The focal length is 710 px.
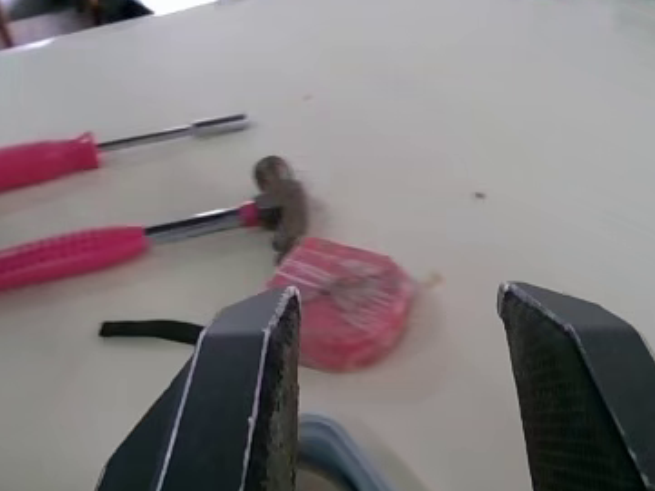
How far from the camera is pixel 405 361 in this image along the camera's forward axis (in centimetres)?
25.4

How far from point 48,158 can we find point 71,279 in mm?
105

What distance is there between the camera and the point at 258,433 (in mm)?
64

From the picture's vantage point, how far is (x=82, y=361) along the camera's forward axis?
0.267 m

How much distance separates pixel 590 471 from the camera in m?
0.068

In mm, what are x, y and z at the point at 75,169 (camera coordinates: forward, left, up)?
(390, 138, 42)

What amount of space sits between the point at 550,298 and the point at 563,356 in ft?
0.042

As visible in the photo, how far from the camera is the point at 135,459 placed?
0.210 feet

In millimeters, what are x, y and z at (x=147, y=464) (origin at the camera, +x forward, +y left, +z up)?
(63, 16, -20)

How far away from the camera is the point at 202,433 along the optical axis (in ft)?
0.211

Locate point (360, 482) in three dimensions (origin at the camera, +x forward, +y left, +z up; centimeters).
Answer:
(19.8, -0.9, -6.7)

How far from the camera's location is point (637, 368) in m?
0.070

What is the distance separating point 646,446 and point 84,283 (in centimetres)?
27.9

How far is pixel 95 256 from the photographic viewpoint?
0.312m

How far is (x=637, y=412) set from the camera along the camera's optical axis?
6.5 cm

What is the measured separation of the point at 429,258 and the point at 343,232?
0.139 feet
